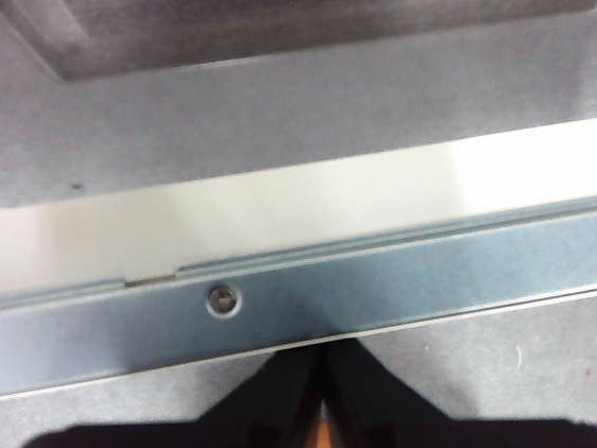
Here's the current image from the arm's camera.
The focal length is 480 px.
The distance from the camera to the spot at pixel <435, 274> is 10.6 centimeters.
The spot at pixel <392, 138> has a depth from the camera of 17.9 centimeters.
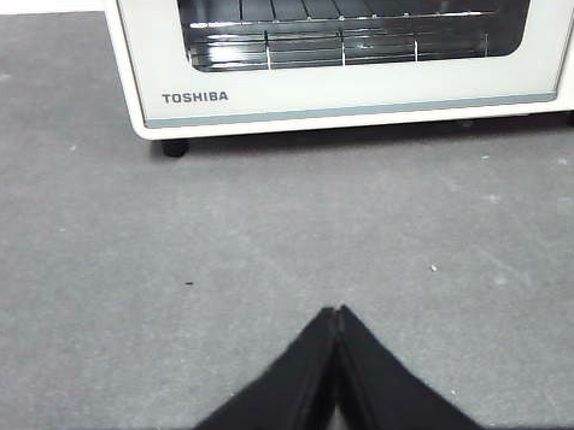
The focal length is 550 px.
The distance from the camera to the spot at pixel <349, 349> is 10.5 centimeters.
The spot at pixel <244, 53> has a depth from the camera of 35.1 centimeters.
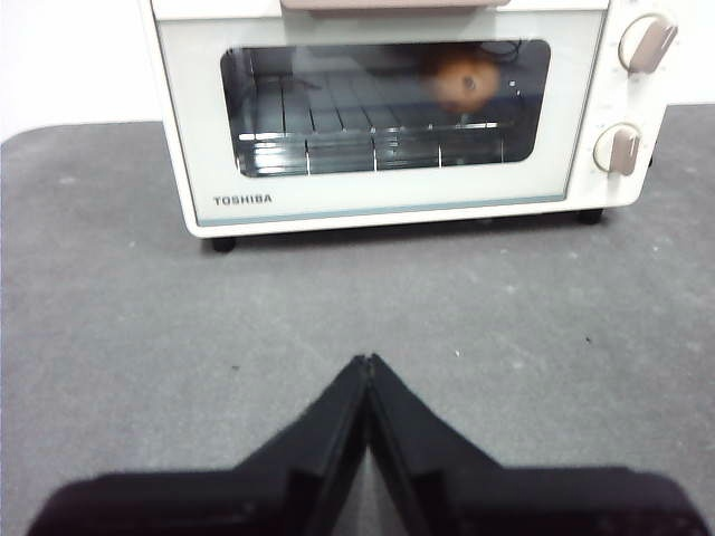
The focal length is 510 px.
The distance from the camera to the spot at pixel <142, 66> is 68.3 centimeters.
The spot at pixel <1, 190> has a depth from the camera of 51.4 centimeters.
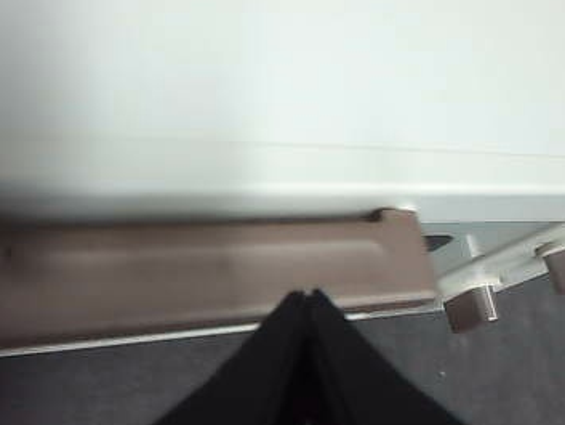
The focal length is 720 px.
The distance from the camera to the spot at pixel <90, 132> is 16.5 centimeters.
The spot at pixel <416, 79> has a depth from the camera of 21.8 centimeters.
